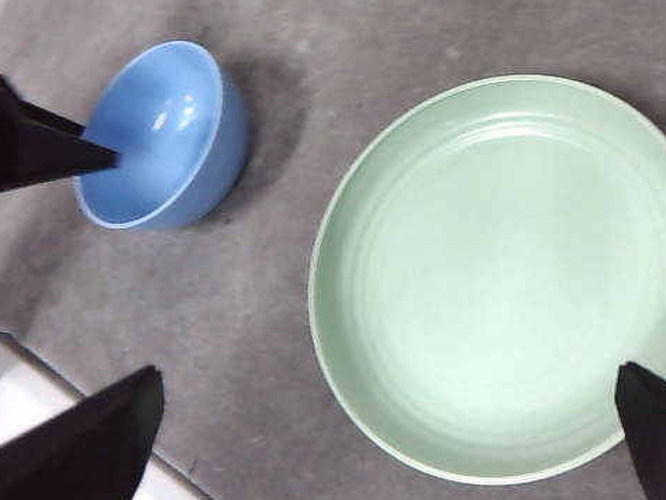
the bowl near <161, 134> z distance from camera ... 49.6 centimetres
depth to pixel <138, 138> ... 49.2 centimetres
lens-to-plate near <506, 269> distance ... 31.4 centimetres
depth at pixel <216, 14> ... 53.2 centimetres
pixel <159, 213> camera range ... 40.0 centimetres
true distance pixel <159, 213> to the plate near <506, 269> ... 21.4 centimetres
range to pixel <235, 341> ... 41.2 centimetres
